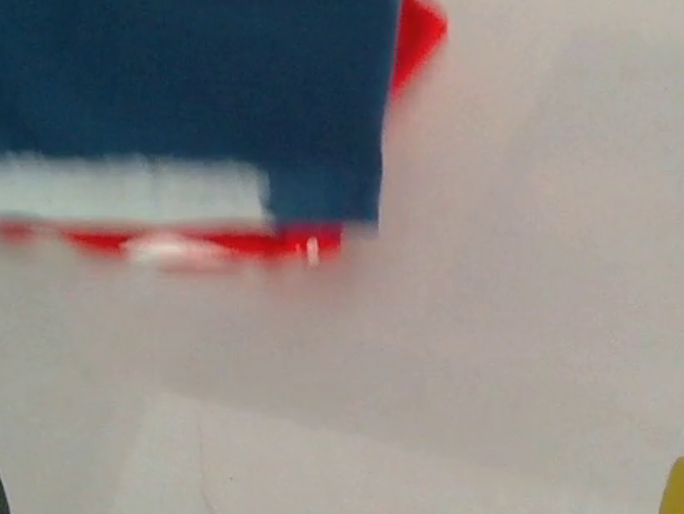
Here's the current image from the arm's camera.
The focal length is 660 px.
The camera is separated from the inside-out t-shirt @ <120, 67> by 24.0 centimetres.
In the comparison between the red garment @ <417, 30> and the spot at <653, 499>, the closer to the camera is the spot at <653, 499>.
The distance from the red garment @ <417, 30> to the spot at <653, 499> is 22.5 centimetres.
